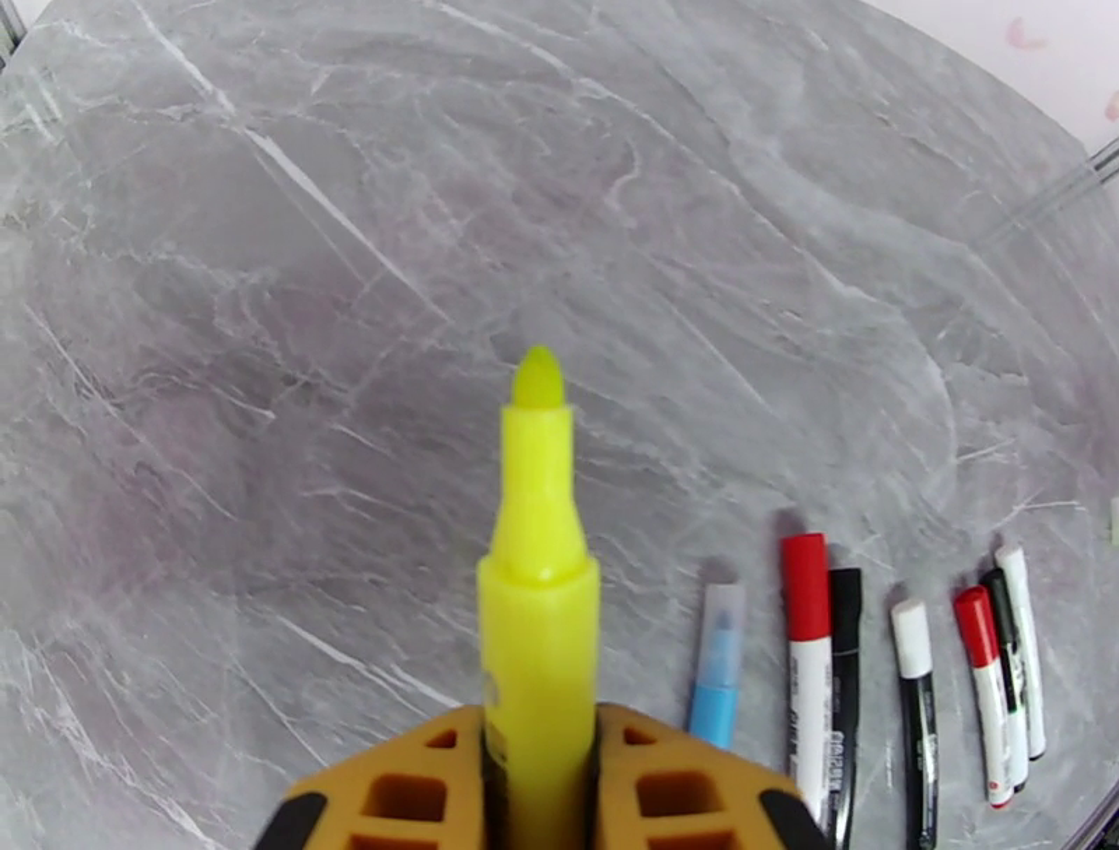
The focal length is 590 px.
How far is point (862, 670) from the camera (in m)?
0.20
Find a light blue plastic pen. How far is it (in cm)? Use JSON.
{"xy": [712, 719], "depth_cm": 17.3}
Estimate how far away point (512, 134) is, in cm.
21.6
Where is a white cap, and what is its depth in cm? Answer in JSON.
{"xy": [911, 618], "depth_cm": 19.3}
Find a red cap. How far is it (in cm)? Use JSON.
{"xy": [806, 550], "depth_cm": 18.9}
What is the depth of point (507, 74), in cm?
22.3
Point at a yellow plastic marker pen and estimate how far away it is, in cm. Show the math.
Location: (537, 573)
Opposite edges: (479, 598), (599, 598)
Span in the image = 599 - 479 = 120 px
Actual span ≈ 1.4 cm
Depth = focal length * actual span / span in the image = 590 * 1.4 / 120 = 6.9 cm
